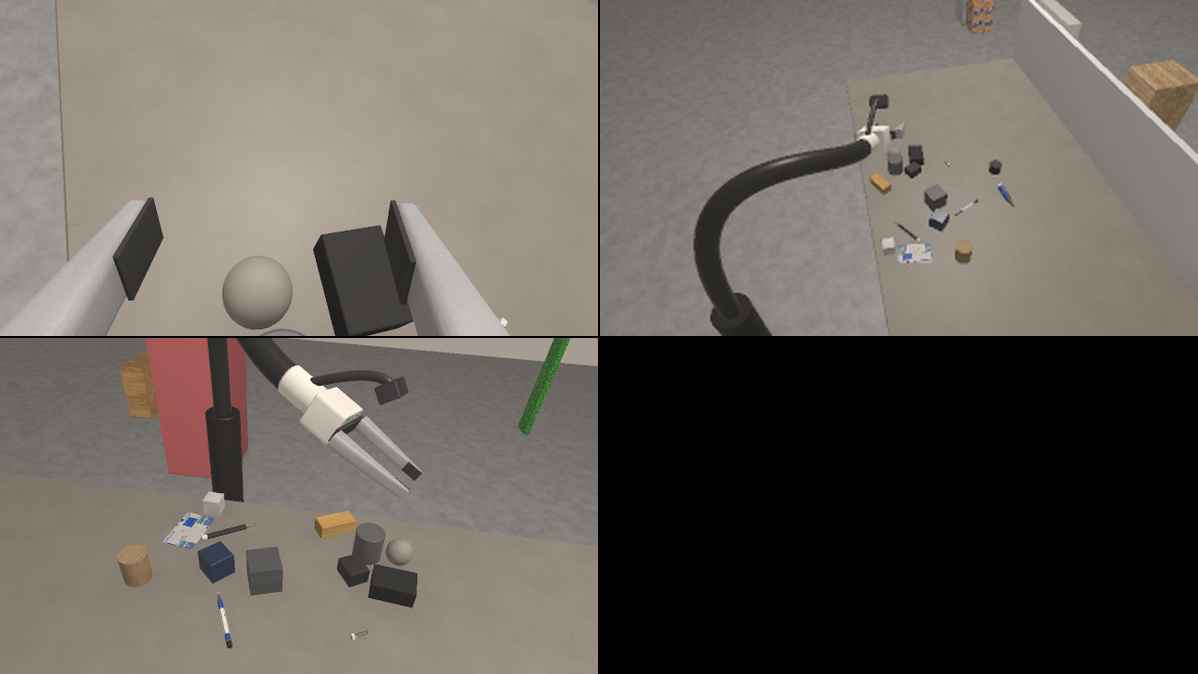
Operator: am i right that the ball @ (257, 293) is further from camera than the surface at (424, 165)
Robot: Nope.
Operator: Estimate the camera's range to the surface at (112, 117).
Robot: About 30.3 cm.
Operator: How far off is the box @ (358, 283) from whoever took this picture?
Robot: About 23.2 cm.
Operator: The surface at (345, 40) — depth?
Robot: About 40.6 cm.
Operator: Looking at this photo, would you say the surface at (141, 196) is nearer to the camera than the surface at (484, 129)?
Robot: Yep.
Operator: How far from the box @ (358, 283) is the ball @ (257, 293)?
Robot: About 6.6 cm.
